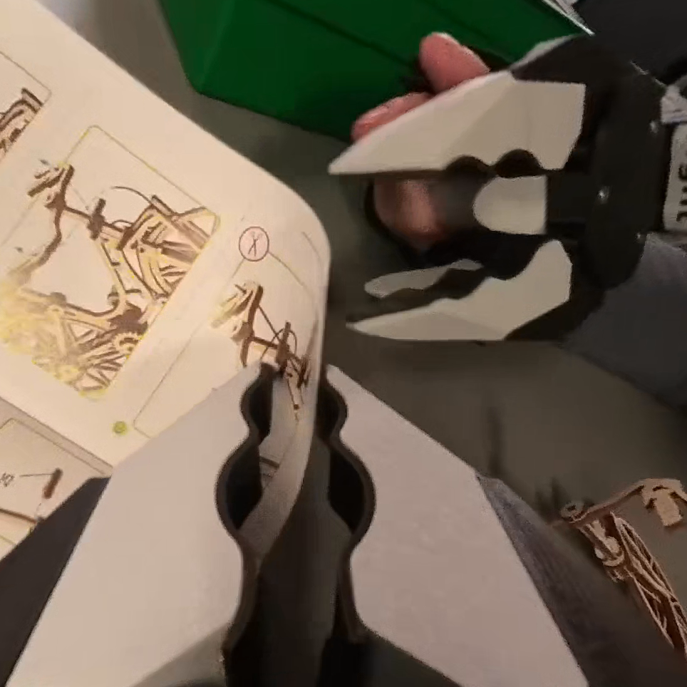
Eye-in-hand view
From the lens, the spot at pixel (x=382, y=497) is about 9.0 cm away.
The spot at pixel (x=457, y=311) sits 18.1 cm from the camera.
As the crow flies, the spot at pixel (x=382, y=497) to the spot at pixel (x=457, y=311) is 10.0 cm.
From where the picture was taken, the spot at pixel (x=579, y=424) is about 31.2 cm away.
Relative to the camera, the spot at pixel (x=17, y=466) sits at a depth of 12.8 cm.
The spot at pixel (x=579, y=424) lies at a distance from the spot at pixel (x=330, y=666) of about 21.3 cm.
In camera coordinates, the spot at pixel (x=591, y=179) has a depth of 22.0 cm.
From the viewpoint of this photo, the spot at pixel (x=330, y=666) is 14.8 cm away.
